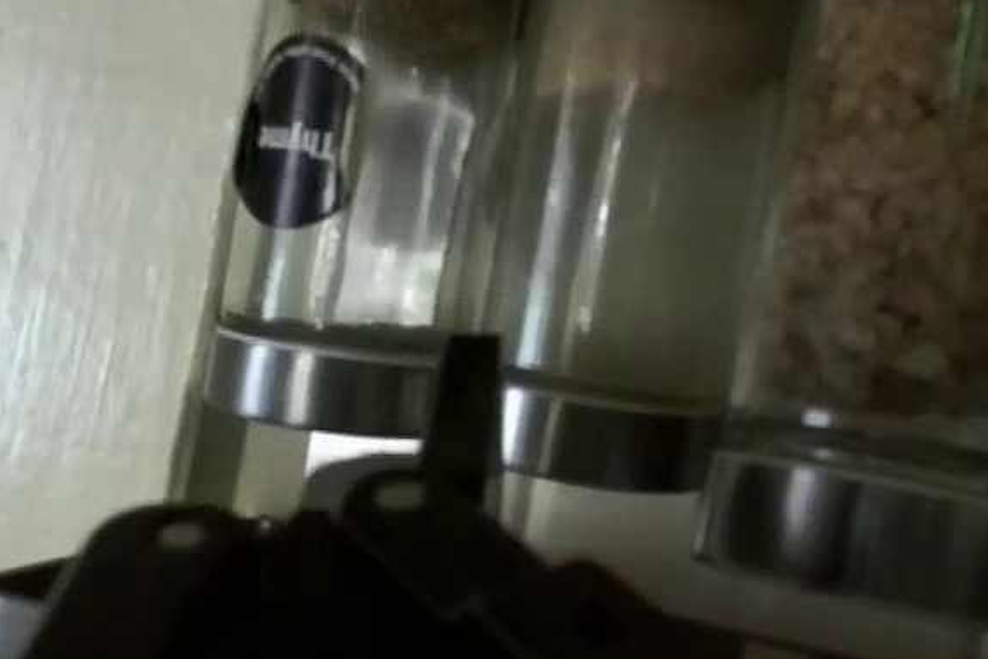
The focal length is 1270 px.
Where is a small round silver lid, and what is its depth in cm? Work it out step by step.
Pixel: (855, 528)
Edges: (877, 599), (907, 469)
Span in pixels = √((907 − 877)² + (599 − 469)²) = 133 px
Physical span ≈ 1.5 cm
Depth = focal length × physical span ÷ span in pixels = 1270 × 1.5 ÷ 133 = 14.3 cm
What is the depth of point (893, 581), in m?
0.138
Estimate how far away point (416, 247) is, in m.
0.224
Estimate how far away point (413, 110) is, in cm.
21.9
